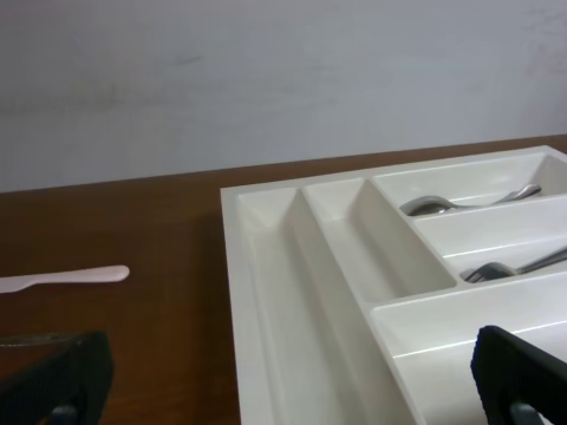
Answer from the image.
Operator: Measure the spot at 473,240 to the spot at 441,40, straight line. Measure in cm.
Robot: 34.5 centimeters
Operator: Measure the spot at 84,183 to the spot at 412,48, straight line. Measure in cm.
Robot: 54.1 centimeters
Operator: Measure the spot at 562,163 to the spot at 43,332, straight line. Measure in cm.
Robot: 58.6 centimeters
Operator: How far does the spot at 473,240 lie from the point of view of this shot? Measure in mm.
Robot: 386 millimeters
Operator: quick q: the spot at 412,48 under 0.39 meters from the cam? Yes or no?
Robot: No
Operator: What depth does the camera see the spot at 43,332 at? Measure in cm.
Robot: 33.8 centimeters
